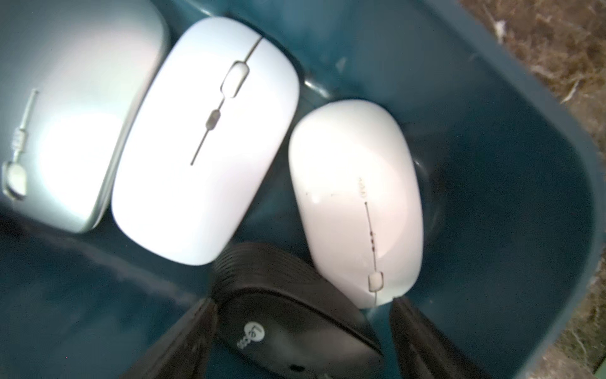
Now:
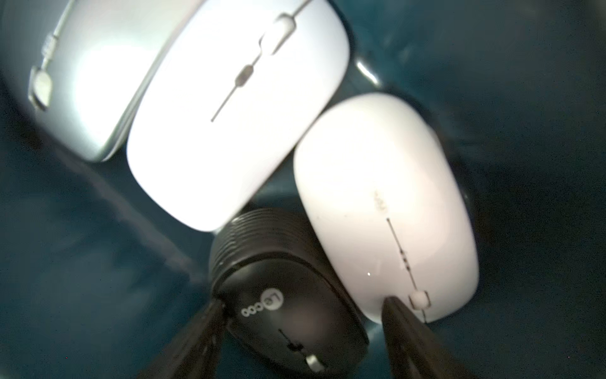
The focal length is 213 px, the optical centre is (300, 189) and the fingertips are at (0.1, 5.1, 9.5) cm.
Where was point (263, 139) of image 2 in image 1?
[239, 168]
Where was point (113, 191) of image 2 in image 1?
[107, 254]
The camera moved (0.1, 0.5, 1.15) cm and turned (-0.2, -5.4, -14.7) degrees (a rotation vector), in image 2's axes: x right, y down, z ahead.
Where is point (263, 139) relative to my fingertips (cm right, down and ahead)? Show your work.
Same point in image 1: (239, 168)
Lens distortion: small, but non-square pixels can throw off triangulation
Estimated depth ~ 8.2 cm
Right of the camera = (x - centre x) * depth / focal length = (263 - 300) * 8.2 / 213 = -1.4 cm
Down from the camera = (y - centre y) * depth / focal length = (139 - 189) * 8.2 / 213 = -1.9 cm
From the fingertips = (right, down, depth) - fingertips = (-1.4, -1.9, 8.2) - (0.1, 5.1, 9.5) = (-1.5, -7.0, -1.3) cm
Between the fingers? no
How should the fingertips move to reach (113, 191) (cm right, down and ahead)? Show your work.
Same point in image 1: (107, 254)
Lens distortion: small
Without the rotation = (107, 254) rotated by (0.2, 5.4, 14.7) degrees = (132, 204)
Shift in x = 132 - 113 = 19 px
Pixels from centre = 132 - 300 = -168 px
Depth = (focal length * move right - pixels from centre * move ahead) / shift = (213 * 0.1 - (-168) * 1.15) / 19 = (21.3 - (-193.2)) / 19 = 214.5 / 19 = 11.3 cm
Right of the camera = (x - centre x) * depth / focal length = (113 - 300) * 11.3 / 213 = -9.9 cm
Down from the camera = (y - centre y) * depth / focal length = (191 - 189) * 11.3 / 213 = 0.1 cm
From the fingertips = (right, down, depth) - fingertips = (-9.9, 0.1, 11.3) - (0.1, 5.1, 9.5) = (-10.0, -5.0, 1.8) cm
Between the fingers? no
